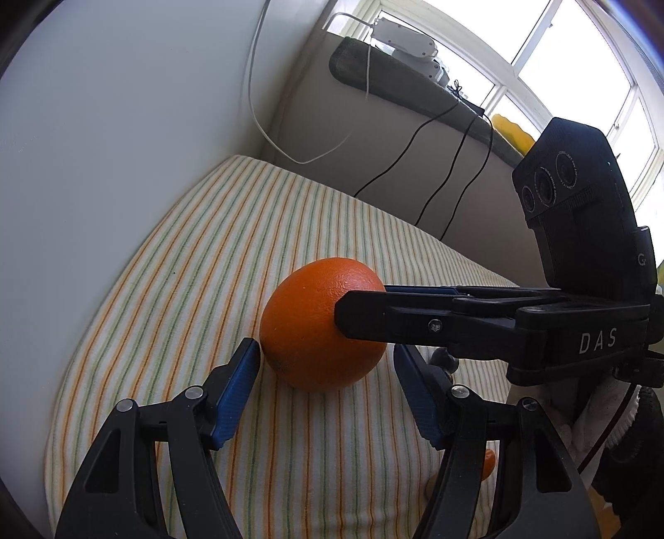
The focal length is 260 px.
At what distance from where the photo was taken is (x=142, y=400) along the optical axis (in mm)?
89

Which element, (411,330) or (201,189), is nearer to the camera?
(411,330)

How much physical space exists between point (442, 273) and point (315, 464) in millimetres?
240

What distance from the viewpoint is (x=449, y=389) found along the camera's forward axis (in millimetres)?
73

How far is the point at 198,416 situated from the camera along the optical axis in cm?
6.3

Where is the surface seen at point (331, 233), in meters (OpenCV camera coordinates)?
(0.005, -0.038, 0.232)

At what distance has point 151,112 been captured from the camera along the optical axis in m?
0.089

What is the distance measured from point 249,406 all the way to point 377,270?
0.159m

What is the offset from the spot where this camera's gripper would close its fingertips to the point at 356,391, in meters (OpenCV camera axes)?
(0.018, 0.036, 0.013)

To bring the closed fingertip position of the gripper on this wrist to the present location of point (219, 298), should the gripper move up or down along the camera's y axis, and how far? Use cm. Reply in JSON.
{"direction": "up", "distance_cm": 2.0}

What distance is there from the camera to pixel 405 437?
0.437 ft

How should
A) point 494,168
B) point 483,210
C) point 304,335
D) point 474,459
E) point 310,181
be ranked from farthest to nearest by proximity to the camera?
point 483,210 > point 494,168 > point 310,181 > point 304,335 > point 474,459

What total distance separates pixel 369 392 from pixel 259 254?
12.2cm

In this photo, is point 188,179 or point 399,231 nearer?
point 188,179

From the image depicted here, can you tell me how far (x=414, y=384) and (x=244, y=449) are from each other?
0.085 meters

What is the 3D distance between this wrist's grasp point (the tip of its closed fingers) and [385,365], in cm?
6.0

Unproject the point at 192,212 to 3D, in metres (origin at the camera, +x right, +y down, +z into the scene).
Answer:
(-0.106, -0.050, 0.177)

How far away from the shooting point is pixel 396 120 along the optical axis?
353 mm

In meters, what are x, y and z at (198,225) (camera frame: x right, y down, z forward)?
(-0.097, -0.038, 0.172)

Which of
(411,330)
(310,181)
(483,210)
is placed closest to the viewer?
(411,330)

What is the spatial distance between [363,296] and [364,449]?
0.095 metres

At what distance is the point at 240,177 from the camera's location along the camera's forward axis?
0.231 meters

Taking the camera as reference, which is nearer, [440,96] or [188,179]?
[188,179]

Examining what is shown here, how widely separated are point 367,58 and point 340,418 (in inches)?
17.85

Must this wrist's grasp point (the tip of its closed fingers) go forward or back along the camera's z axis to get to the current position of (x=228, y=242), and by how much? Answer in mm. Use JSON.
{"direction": "forward", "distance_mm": 45}

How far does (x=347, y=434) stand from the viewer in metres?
0.122

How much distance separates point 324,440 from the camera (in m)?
0.115
